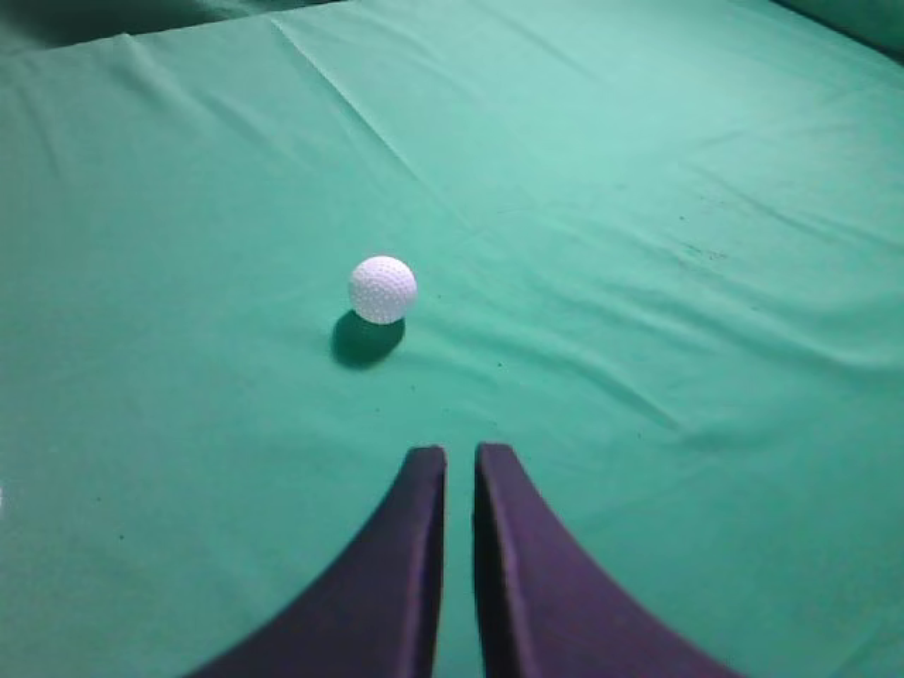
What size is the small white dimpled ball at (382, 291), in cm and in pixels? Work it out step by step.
Real size ≈ 3.9 cm
Endpoints: (382, 256), (382, 324)
Size in pixels = 324 - 256 = 68 px
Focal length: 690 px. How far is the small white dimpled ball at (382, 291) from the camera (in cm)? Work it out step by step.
Distance from the camera = focal length * real size / size in pixels = 690 * 3.9 / 68 = 39.6 cm
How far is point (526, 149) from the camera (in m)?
0.556
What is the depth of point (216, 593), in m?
0.300
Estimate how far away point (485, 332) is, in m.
0.415
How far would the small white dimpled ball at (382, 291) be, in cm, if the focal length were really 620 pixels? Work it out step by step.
Distance from the camera = focal length * real size / size in pixels = 620 * 3.9 / 68 = 35.6 cm
